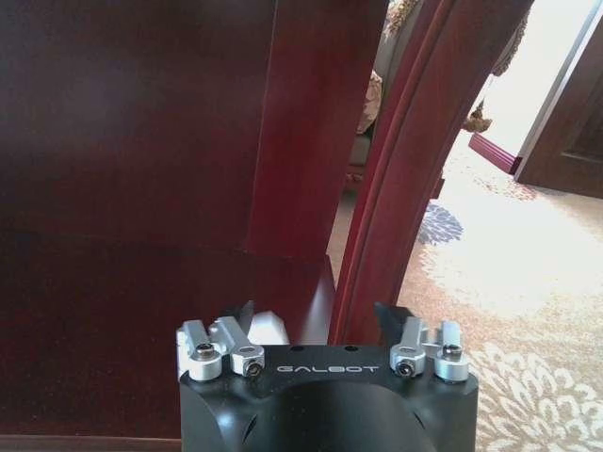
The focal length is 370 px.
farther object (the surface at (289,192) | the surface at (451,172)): The surface at (451,172).
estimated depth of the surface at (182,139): 0.705 m.
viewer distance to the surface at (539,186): 1.757 m.
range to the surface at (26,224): 0.754 m.
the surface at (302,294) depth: 0.766 m.
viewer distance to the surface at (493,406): 0.683 m.
